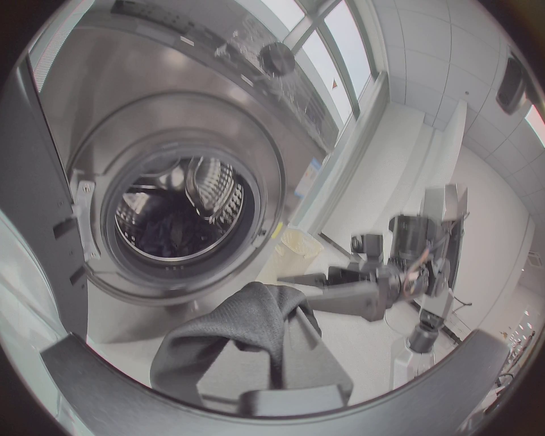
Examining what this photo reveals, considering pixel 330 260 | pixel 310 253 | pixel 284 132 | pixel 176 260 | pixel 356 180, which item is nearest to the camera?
pixel 284 132

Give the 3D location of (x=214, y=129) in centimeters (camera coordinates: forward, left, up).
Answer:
(19.1, 8.6, 13.2)

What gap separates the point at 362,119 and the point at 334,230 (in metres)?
1.792

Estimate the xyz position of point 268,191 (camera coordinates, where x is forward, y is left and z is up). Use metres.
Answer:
(0.344, 0.010, 0.061)

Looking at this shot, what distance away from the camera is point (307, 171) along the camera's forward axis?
381 mm

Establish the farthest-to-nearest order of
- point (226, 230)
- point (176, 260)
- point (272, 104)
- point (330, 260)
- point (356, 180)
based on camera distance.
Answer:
point (356, 180)
point (330, 260)
point (226, 230)
point (176, 260)
point (272, 104)

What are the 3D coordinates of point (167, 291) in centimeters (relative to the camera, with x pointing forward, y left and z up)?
(28.8, 25.4, -17.8)

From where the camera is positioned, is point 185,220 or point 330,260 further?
point 330,260

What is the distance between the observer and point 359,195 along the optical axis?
2215 mm

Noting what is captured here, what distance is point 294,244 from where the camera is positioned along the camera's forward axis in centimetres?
109.8

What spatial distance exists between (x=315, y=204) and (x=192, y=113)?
194.7 cm

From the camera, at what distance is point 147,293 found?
0.249 m

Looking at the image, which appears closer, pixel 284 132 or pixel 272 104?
pixel 272 104

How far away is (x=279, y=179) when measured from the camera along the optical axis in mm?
338

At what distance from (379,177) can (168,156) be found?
270.2 cm

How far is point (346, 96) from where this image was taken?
141.1 cm

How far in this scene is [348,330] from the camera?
78.8cm

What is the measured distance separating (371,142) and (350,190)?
2.984 ft

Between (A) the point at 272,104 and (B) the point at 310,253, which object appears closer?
(A) the point at 272,104

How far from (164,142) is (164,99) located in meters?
0.056

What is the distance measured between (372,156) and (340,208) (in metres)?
1.040

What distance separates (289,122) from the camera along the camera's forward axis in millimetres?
252

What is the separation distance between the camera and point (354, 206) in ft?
7.457
